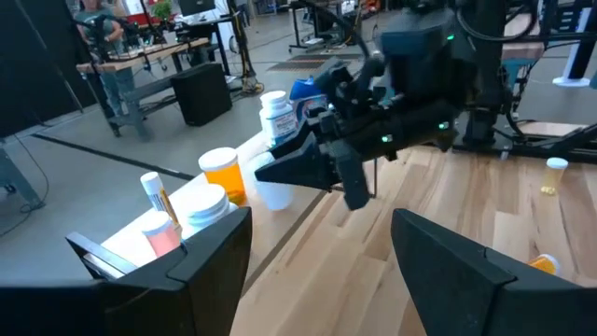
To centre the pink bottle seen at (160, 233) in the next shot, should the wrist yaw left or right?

left

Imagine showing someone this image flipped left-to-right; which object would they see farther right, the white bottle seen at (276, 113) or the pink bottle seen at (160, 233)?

the pink bottle

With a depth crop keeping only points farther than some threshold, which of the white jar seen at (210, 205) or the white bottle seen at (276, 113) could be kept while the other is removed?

the white bottle

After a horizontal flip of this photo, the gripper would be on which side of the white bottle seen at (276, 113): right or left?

left

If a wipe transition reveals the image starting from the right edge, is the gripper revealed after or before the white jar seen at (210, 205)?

before

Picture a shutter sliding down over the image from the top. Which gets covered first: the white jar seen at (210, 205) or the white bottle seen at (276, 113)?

the white bottle

